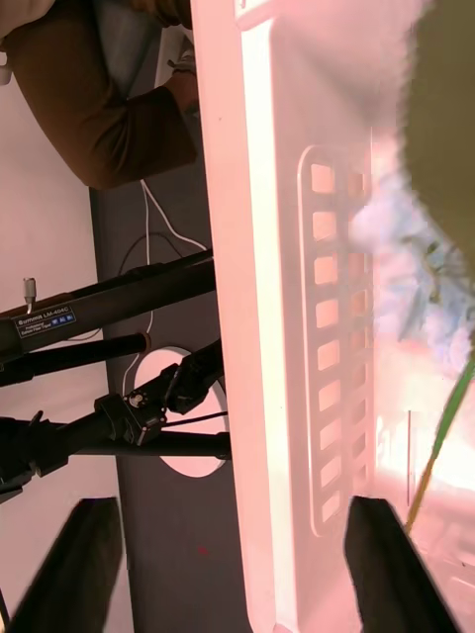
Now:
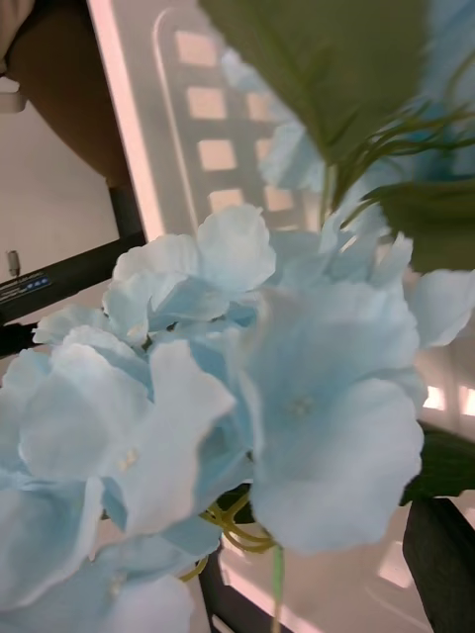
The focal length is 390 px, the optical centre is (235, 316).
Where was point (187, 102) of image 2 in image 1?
[311, 225]
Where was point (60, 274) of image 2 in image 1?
[85, 311]
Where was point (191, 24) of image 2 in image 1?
[321, 157]
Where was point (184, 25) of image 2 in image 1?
[317, 158]
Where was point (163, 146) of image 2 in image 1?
[291, 265]
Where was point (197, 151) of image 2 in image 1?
[312, 267]
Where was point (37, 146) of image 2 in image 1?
[20, 143]
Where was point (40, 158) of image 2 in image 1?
[22, 156]
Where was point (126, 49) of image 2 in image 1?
[278, 182]
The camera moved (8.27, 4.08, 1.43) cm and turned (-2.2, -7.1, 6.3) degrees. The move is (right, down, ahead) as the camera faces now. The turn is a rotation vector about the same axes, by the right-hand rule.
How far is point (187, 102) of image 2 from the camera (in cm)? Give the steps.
In image 1: (311, 225)
Lens distortion: small
Without the rotation = (311, 225) rotated by (2.2, 7.1, -6.3) degrees = (352, 195)
Parallax in x = 352 - 187 = 165 px
Pixels from centre = 352 - 235 = 117 px
Depth = (focal length * move right - pixels from centre * move ahead) / parallax = (390 * 8.27 - 117 * 1.43) / 165 = (3225.3 - 167.31) / 165 = 3057.99 / 165 = 18.5 cm
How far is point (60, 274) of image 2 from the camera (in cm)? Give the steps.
In image 1: (85, 311)
Lens distortion: small
Without the rotation = (85, 311) rotated by (2.2, 7.1, -6.3) degrees = (138, 310)
Parallax in x = 138 - 60 = 78 px
Pixels from centre = 138 - 235 = -97 px
Depth = (focal length * move right - pixels from centre * move ahead) / parallax = (390 * 8.27 - (-97) * 1.43) / 78 = (3225.3 - (-138.71)) / 78 = 3364.01 / 78 = 43.1 cm
